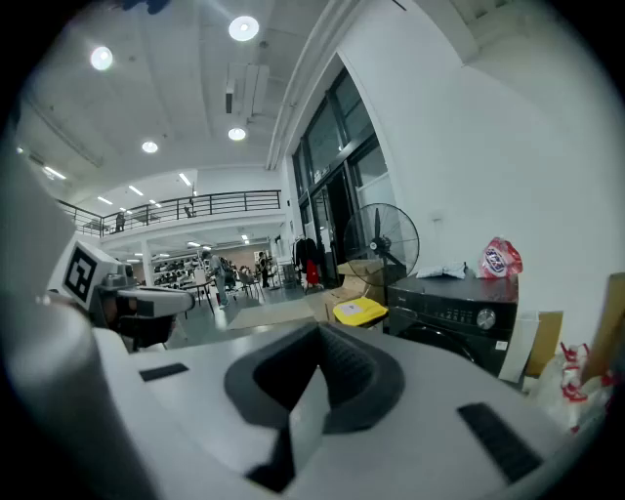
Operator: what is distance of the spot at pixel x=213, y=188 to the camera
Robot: Around 14.1 ft
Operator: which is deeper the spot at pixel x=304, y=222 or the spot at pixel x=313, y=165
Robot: The spot at pixel x=304, y=222
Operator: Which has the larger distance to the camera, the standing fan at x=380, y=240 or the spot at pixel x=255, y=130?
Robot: The spot at pixel x=255, y=130
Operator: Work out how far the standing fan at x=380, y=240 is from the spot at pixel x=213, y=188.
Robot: Around 18.1 ft
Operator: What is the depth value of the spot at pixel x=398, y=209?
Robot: Around 3.7 ft
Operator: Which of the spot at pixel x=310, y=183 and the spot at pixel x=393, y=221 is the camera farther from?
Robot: The spot at pixel x=310, y=183
